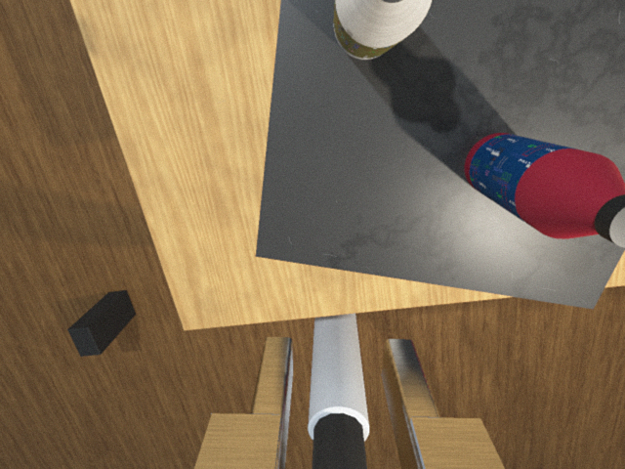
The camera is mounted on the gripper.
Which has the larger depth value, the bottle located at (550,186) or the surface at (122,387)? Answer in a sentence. Of the bottle located at (550,186) and the surface at (122,387), the one farther from the camera is the surface at (122,387).
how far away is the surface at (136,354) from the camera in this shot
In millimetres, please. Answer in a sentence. Seen from the camera, the surface at (136,354) lies at a depth of 1625 millimetres.
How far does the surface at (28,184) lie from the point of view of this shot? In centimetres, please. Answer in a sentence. The camera sees the surface at (28,184) at a depth of 133.7 centimetres.
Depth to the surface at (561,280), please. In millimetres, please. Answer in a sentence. The estimated depth of the surface at (561,280) from the camera is 431 millimetres.
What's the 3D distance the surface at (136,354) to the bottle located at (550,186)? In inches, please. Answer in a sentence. The surface at (136,354) and the bottle located at (550,186) are 70.5 inches apart.
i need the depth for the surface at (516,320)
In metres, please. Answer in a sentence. The surface at (516,320) lies at roughly 1.470 metres from the camera.
